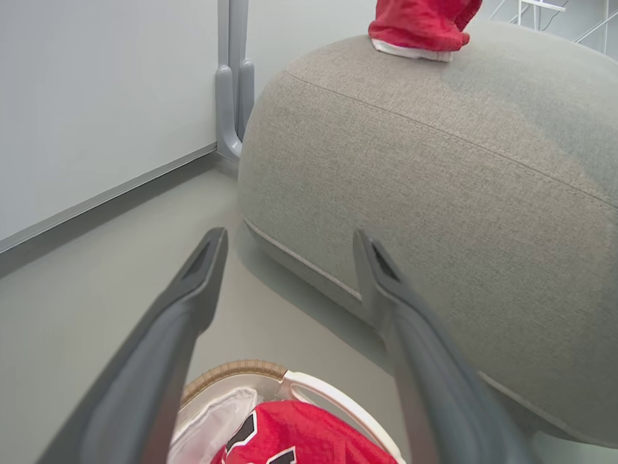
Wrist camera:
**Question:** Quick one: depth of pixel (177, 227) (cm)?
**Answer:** ~57.5 cm

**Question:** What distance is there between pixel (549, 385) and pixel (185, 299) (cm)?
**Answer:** ~38.1 cm

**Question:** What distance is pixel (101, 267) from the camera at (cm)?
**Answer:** ~48.1 cm

